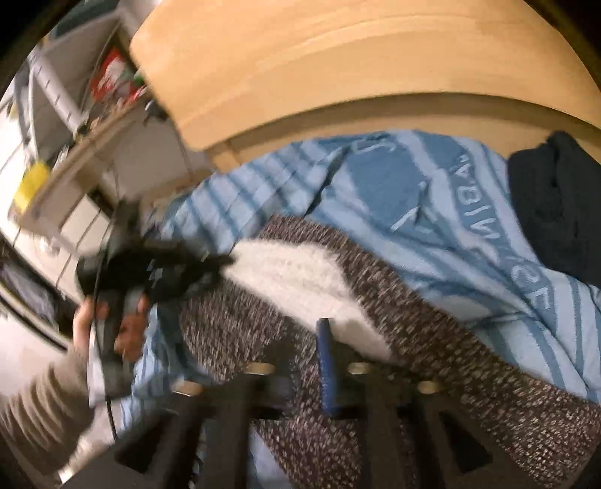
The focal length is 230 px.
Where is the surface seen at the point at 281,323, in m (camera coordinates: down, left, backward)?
(0.049, 0.013, -0.162)

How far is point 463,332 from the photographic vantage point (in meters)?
0.099

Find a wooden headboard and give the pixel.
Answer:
(338, 56)

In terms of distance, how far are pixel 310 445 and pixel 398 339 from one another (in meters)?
0.082

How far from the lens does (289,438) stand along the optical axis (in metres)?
0.107

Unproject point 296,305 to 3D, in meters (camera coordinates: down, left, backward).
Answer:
(0.035, 0.002, -0.161)

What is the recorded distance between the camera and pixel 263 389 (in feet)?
0.234

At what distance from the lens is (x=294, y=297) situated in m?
0.164

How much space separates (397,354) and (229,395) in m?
0.091

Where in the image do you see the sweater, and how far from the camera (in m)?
(432,331), 0.108 m

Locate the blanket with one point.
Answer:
(432, 196)

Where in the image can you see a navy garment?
[556, 203]

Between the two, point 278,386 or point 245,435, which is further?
point 278,386

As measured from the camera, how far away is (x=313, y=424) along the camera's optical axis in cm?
10.9

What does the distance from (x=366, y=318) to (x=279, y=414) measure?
0.266ft

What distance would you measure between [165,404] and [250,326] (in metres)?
0.118

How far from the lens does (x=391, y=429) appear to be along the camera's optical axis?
0.149ft

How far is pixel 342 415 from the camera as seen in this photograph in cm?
6.2

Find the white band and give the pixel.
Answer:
(293, 275)

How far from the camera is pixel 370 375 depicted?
71 mm
